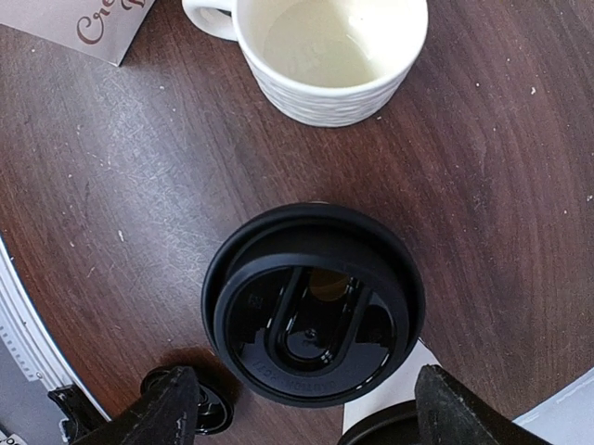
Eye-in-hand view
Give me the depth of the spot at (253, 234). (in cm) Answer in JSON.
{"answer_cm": 11.4}

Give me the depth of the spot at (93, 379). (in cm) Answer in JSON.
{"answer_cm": 27.3}

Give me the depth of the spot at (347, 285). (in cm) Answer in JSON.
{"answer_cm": 9.9}

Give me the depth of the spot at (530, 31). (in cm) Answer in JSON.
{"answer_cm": 17.9}

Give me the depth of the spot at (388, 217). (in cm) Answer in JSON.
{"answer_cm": 21.8}

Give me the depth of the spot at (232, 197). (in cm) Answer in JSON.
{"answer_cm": 22.2}

